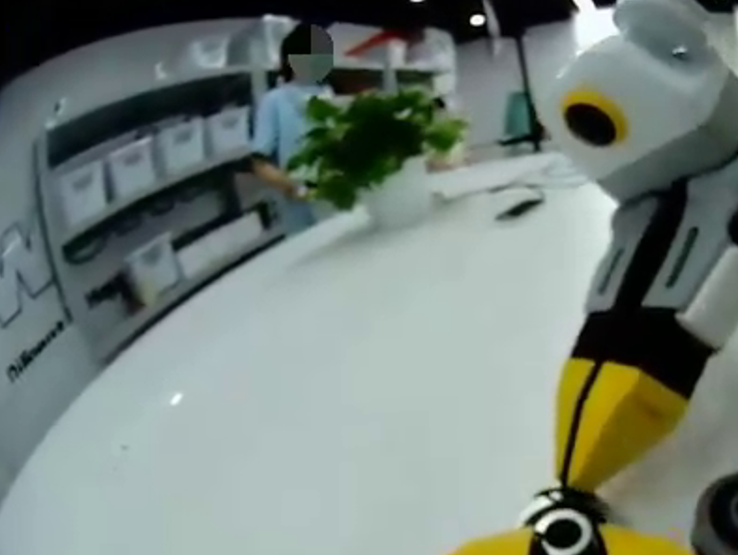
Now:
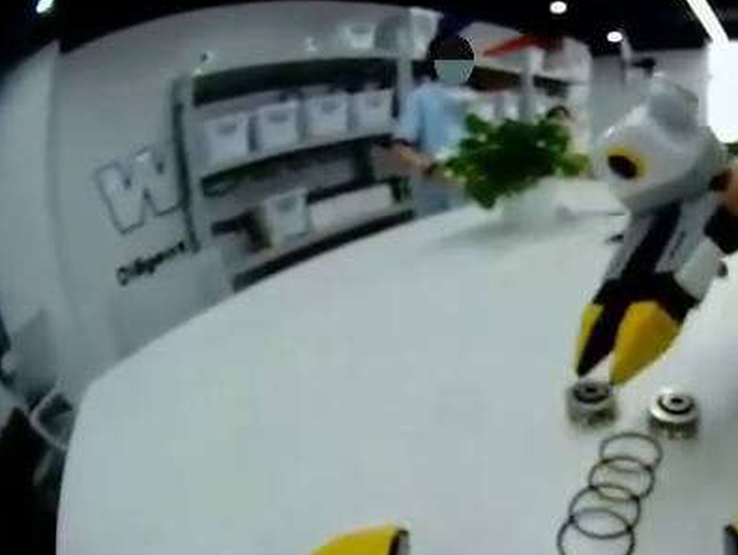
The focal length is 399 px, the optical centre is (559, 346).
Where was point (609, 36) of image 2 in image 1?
[472, 20]
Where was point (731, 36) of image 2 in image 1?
[599, 3]
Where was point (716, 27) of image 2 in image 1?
out of view
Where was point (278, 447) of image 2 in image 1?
out of view
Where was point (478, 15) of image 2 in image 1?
[336, 17]
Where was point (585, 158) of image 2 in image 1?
[456, 129]
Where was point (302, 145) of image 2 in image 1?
[160, 185]
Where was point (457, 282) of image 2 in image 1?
[309, 314]
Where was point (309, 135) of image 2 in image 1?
[167, 172]
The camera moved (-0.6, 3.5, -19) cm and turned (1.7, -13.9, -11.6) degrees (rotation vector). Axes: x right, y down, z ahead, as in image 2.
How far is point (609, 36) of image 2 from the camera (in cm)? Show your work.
Same point in image 1: (472, 20)
Lens distortion: too large to triangulate
Depth by eye ≈ 412.5 cm
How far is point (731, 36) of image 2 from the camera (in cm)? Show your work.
Same point in image 1: (599, 3)
Lens distortion: too large to triangulate
Depth by eye ≈ 356.0 cm
